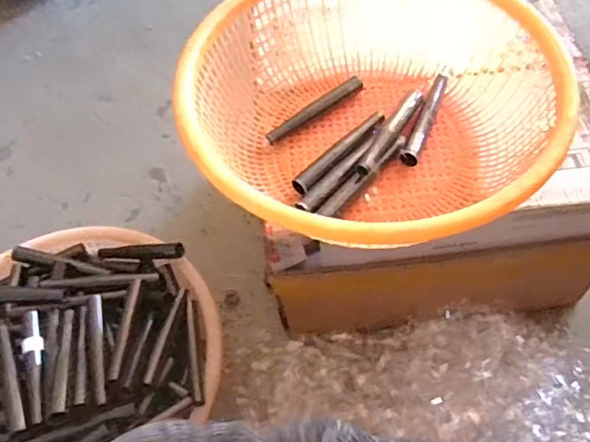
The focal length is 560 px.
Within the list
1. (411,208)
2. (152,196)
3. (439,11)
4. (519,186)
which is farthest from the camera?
(152,196)

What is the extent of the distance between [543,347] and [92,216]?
0.760 metres

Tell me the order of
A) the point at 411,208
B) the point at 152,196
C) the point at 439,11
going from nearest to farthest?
the point at 411,208 < the point at 439,11 < the point at 152,196

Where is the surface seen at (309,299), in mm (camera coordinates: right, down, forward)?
(21, 108, 773)

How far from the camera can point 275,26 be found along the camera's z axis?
70.7 cm

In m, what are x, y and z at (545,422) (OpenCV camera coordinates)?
(0.311, 0.250, 0.686)

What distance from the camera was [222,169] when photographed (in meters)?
0.522

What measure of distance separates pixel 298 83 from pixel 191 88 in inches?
7.67

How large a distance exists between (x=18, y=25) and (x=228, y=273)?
2.660 ft

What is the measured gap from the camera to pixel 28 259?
2.719ft

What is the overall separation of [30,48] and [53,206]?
437mm

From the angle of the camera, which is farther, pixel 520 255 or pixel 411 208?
pixel 520 255

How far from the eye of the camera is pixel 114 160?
3.522 feet

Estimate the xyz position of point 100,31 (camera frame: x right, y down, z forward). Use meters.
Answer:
(-0.425, -0.415, 1.252)

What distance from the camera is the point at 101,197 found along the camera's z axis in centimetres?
103.3

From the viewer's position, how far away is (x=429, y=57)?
726 millimetres

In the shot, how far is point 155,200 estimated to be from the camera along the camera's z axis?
1.025 metres

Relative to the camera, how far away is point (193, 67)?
60.7 centimetres

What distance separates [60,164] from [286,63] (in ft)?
1.828

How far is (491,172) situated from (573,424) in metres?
0.359

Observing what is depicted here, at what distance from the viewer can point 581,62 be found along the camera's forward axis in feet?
2.376

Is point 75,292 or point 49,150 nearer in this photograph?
point 75,292
